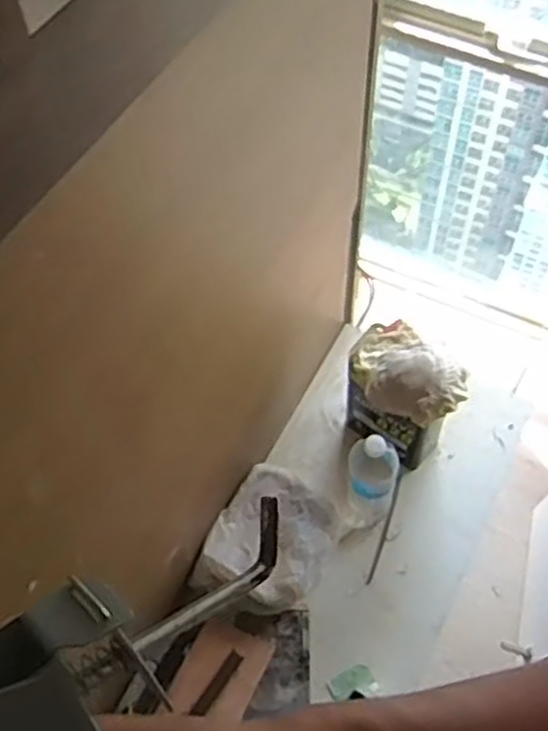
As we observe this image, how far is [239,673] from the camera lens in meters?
1.22

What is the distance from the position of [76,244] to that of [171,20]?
0.21m

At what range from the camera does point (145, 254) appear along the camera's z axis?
752 millimetres

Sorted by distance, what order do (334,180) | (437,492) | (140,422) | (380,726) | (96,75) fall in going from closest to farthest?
(380,726) → (96,75) → (140,422) → (334,180) → (437,492)

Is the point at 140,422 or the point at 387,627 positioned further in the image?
the point at 387,627

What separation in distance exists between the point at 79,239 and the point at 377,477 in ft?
2.32

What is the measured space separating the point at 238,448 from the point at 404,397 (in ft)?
0.95

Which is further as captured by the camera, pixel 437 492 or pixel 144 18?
pixel 437 492

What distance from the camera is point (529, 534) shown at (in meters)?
2.06

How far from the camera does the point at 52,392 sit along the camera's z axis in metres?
0.70

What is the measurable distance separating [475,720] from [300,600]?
3.202 feet

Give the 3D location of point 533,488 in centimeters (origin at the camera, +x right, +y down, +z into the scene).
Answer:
(75.6, 35.8, 220.7)

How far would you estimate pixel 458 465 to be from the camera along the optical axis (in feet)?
4.58

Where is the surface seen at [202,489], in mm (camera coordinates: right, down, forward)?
(-106, 190, 1205)

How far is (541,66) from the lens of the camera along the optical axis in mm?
1742

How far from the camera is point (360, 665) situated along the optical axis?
1234 millimetres

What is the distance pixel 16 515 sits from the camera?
28.15 inches

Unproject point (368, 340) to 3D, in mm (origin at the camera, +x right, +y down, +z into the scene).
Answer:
(154, -40, 1243)

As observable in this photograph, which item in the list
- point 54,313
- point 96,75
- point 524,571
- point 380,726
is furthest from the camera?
point 524,571

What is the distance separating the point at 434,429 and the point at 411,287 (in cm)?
109.4

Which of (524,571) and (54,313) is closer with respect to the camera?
(54,313)

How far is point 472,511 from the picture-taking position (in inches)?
54.32

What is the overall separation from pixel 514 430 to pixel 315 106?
742 mm
